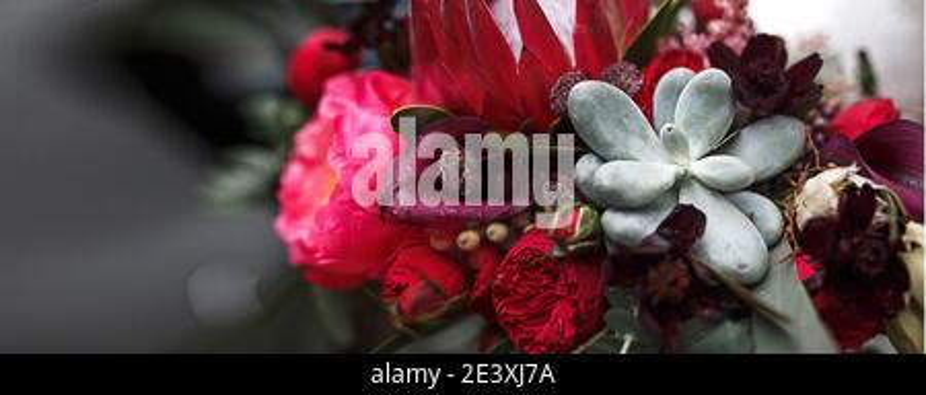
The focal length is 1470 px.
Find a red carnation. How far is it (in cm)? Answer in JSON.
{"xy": [548, 297], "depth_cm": 58.0}
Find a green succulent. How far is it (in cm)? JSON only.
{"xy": [686, 167], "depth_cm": 56.2}
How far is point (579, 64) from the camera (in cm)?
60.3
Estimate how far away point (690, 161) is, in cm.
56.4
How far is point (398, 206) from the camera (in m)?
0.61
